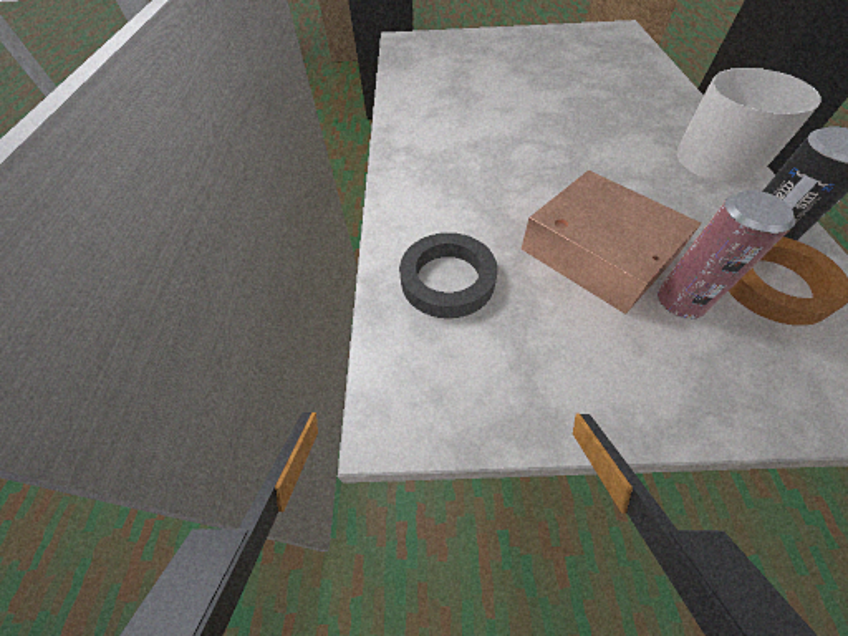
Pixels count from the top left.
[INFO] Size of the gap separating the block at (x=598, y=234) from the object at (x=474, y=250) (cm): 5
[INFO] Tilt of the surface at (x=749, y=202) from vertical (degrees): 90
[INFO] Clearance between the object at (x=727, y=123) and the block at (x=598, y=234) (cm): 17
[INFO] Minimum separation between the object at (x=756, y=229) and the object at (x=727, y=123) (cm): 22
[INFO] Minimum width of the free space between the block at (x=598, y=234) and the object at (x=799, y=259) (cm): 5
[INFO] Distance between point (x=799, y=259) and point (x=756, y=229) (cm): 21
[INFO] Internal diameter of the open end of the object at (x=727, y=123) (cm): 12
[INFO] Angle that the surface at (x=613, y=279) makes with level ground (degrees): 90
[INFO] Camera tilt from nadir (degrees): 35
